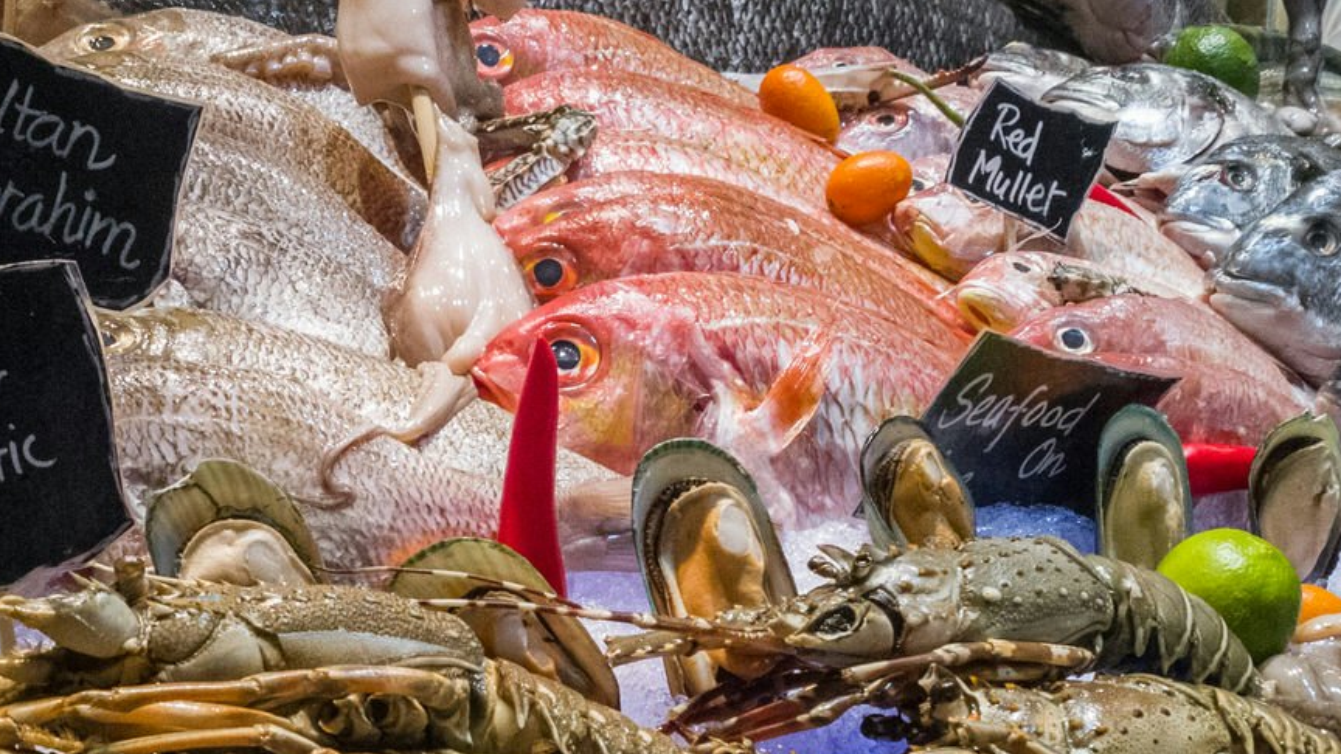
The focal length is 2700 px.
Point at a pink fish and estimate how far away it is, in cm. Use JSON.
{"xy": [1180, 352], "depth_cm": 133.1}
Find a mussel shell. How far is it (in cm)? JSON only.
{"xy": [703, 543], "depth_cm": 105.8}
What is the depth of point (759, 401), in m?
1.220
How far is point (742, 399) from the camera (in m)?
1.217
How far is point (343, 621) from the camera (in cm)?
87.7
